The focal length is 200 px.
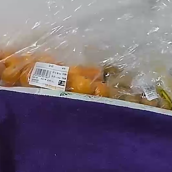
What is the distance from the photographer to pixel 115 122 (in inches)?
9.15

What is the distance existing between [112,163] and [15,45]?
0.760ft

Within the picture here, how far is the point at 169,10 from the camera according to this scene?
0.368 metres

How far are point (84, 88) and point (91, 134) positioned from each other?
8.0 cm

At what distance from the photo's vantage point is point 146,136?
24.1cm

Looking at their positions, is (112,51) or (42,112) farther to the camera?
(112,51)

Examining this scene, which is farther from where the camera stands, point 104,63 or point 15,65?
point 104,63

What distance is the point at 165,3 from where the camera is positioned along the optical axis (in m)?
0.363

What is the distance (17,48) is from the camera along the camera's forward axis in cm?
30.5

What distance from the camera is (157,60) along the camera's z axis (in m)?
0.330

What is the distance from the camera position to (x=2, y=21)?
287mm

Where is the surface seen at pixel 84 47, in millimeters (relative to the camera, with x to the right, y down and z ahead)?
(-2, -61, 314)

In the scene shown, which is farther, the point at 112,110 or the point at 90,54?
the point at 90,54

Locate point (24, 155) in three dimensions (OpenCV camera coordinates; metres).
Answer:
(-0.059, 0.063, 0.174)

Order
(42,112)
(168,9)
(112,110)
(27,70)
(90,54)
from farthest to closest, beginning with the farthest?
(168,9) > (90,54) > (27,70) > (112,110) > (42,112)

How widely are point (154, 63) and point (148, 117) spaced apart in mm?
120

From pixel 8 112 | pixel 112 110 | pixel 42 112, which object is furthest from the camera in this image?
pixel 112 110

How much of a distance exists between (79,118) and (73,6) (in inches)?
7.07

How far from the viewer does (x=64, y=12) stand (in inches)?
11.69

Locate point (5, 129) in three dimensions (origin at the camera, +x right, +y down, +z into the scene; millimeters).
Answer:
(-75, 38, 172)

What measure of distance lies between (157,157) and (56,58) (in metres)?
0.204

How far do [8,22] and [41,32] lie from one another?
0.056 meters

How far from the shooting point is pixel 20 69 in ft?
0.955
